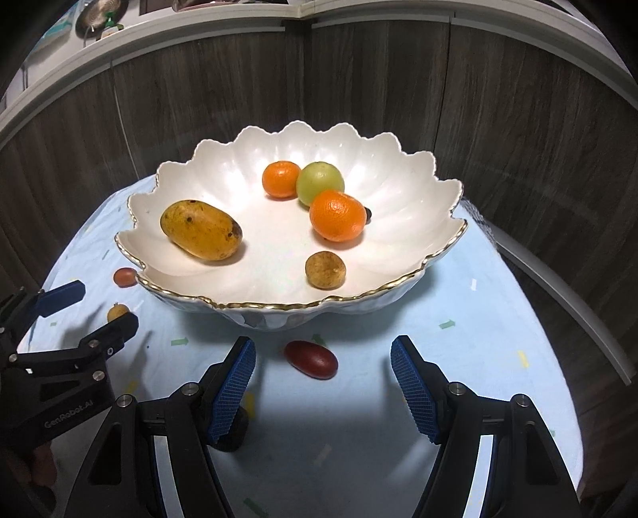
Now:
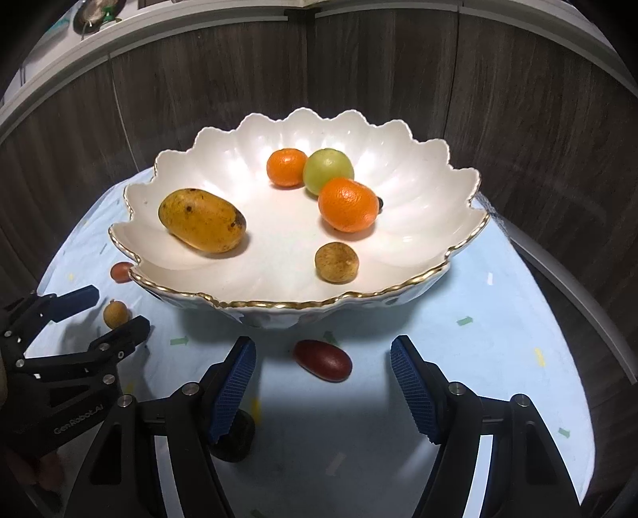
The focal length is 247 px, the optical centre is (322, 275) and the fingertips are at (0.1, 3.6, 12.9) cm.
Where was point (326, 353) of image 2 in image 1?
[313, 353]
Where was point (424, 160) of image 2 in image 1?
[411, 172]
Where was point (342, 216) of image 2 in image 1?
[331, 227]
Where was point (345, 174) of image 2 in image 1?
[335, 186]
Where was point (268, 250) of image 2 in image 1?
[262, 258]
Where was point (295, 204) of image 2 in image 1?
[288, 214]
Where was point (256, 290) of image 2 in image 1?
[252, 295]
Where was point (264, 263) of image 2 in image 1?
[259, 270]
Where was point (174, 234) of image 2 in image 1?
[176, 243]
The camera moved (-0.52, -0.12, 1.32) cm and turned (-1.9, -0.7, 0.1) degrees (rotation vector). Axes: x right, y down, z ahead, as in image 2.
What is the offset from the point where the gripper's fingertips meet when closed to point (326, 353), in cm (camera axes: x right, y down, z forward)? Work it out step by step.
Match in image 1: (313, 353)
Lens distortion: small
Without the rotation = (313, 353) rotated by (1.9, 0.7, -0.1) degrees = (316, 344)
Parallax in x = 316 − 326 = -10 px
Pixels from centre = 316 − 322 = -6 px
Depth = (focal length × move right − pixels from centre × move ahead) / parallax = (247 × (-0.52) − (-6) × 1.32) / (-10) = (-128.44 − (-7.92)) / (-10) = -120.52 / (-10) = 12.1 cm
Right of the camera ≈ 0.2 cm
Down from the camera ≈ 4.0 cm
From the fingertips = (right, down, depth) − fingertips = (0.2, 4.0, 12.1) − (0.1, 3.6, 12.9) = (0.1, 0.4, -0.8) cm
Between the fingers? yes
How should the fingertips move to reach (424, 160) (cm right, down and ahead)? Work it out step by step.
Match in image 1: (411, 172)
Lens distortion: too large to triangulate
Estimated depth ≈ 20.2 cm
Right of the camera ≈ 9.7 cm
Down from the camera ≈ -10.9 cm
From the fingertips = (right, down, depth) − fingertips = (9.7, -10.9, 20.2) − (0.1, 3.6, 12.9) = (9.6, -14.5, 7.3) cm
Between the fingers? no
